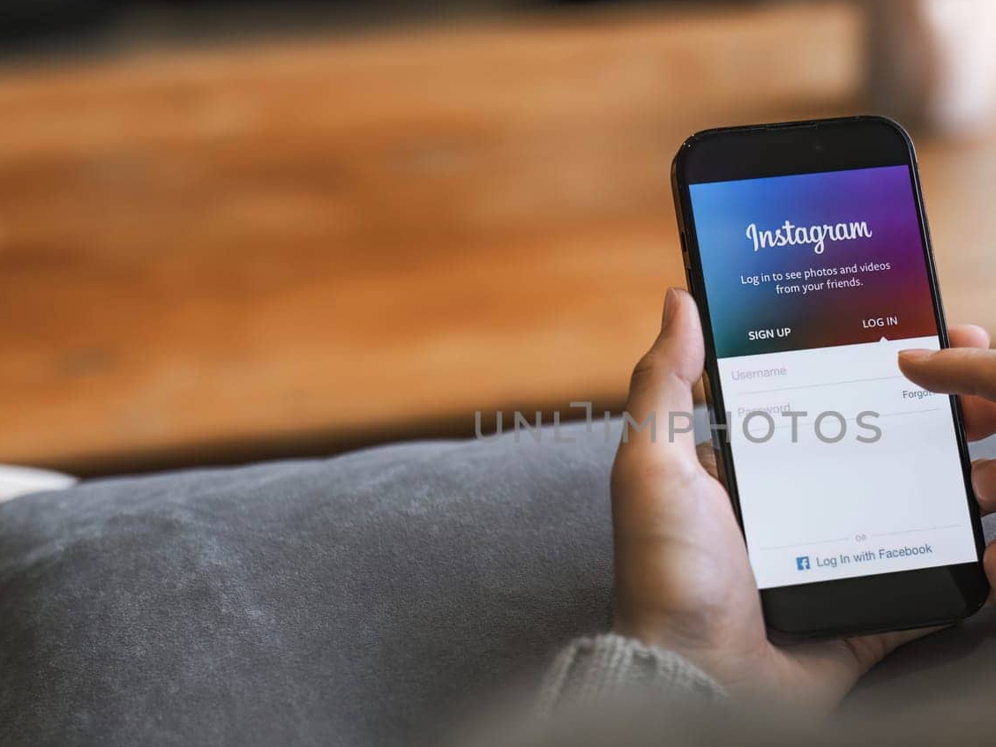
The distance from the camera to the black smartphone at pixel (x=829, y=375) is fifty-three centimetres.
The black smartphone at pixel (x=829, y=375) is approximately seven centimetres in width.
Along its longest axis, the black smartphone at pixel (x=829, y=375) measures fourteen centimetres.
